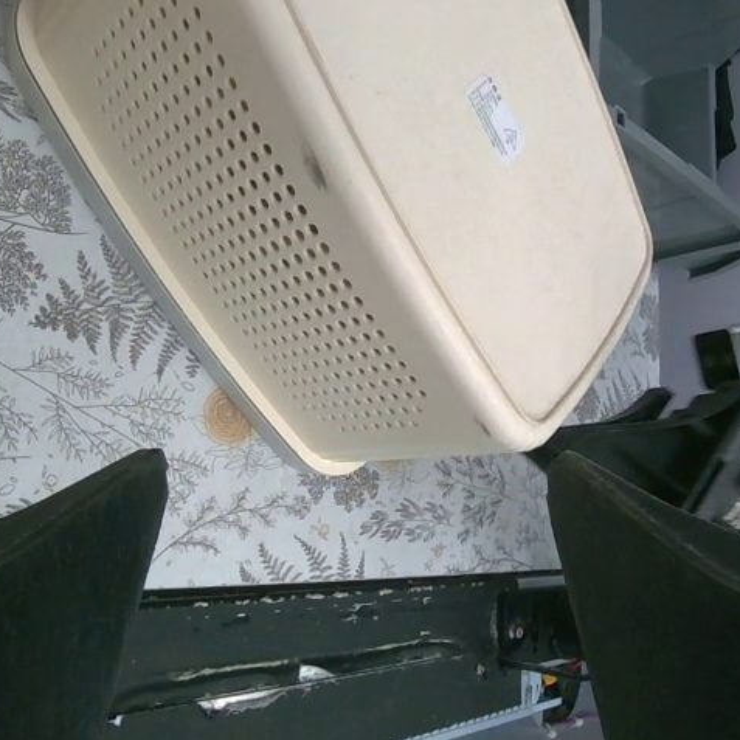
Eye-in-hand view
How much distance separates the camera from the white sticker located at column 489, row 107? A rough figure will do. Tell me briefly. 35cm or so.
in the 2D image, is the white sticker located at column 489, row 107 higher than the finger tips Yes.
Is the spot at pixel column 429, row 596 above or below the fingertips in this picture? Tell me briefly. In the picture, the spot at pixel column 429, row 596 is below the fingertips.
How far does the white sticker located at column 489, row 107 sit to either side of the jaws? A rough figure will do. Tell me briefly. 7cm right to line up with the white sticker located at column 489, row 107.
